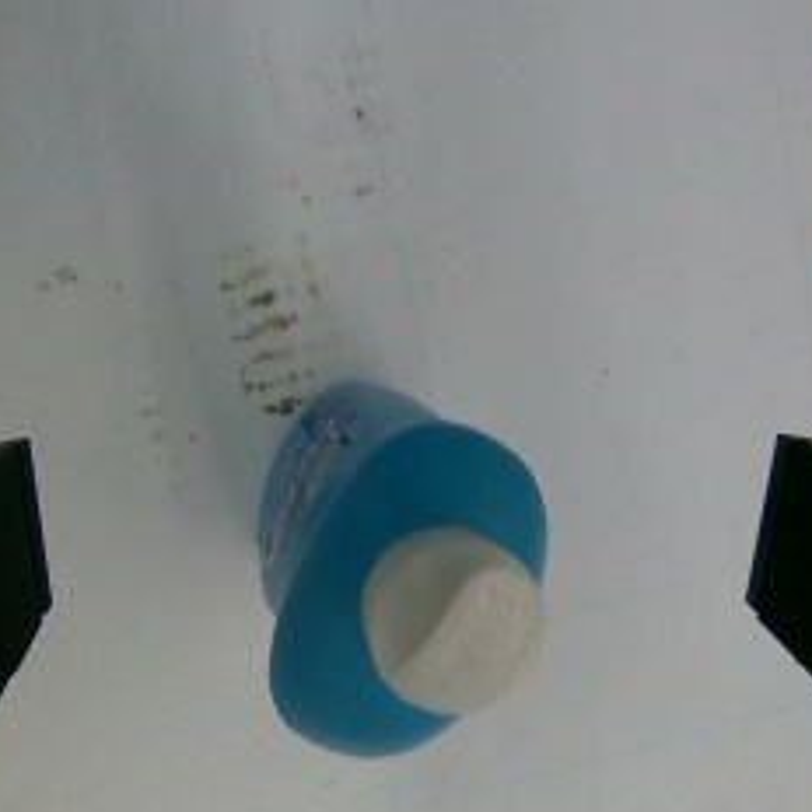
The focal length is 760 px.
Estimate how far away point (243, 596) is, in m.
0.326
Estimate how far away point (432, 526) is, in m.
0.147
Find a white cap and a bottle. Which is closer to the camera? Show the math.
White cap: at (453, 600), depth: about 12.8 cm
Bottle: at (404, 516), depth: about 15.1 cm
Depths: 12.8 < 15.1
Closer to the camera: white cap
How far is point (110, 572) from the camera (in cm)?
32.0
